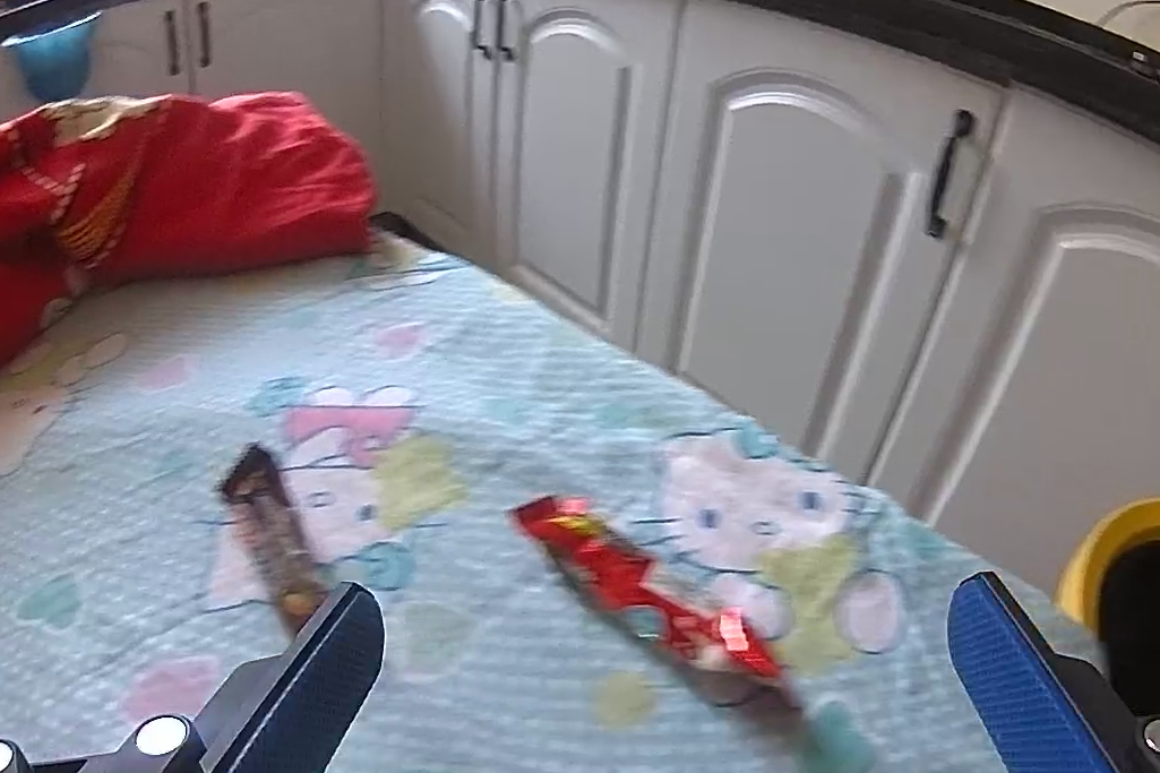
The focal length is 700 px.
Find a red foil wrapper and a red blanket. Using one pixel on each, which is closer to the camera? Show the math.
Red foil wrapper: pixel (623, 578), depth ~ 21.4 cm
Red blanket: pixel (101, 205), depth ~ 28.6 cm
Depths: 21.4 < 28.6
Answer: red foil wrapper
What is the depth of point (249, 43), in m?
1.026
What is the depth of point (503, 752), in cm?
17.4
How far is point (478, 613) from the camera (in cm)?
20.9
